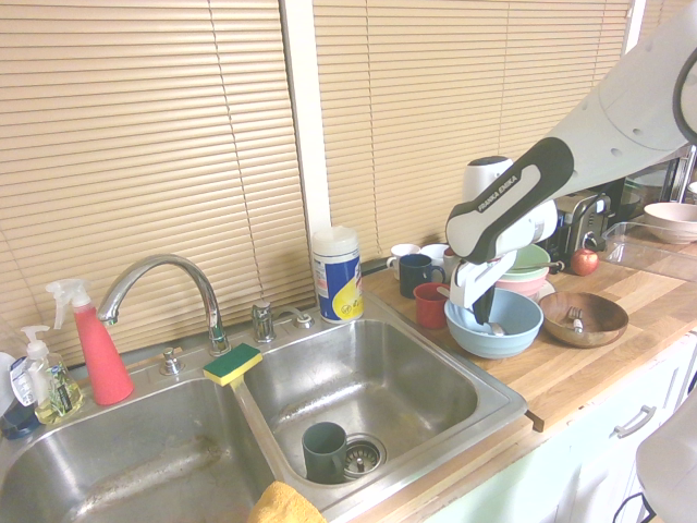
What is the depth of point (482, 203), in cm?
59.9
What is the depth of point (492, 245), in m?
0.627
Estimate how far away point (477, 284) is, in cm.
79.3
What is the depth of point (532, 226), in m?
0.648
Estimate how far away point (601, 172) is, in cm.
48.1
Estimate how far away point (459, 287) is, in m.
0.776
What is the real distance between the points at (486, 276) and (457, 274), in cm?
8.1
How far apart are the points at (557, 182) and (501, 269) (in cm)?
37.0
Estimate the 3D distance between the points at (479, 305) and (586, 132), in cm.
44.7
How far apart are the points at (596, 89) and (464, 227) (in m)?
0.238
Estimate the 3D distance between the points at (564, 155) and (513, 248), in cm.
20.2
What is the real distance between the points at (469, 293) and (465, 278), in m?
0.036
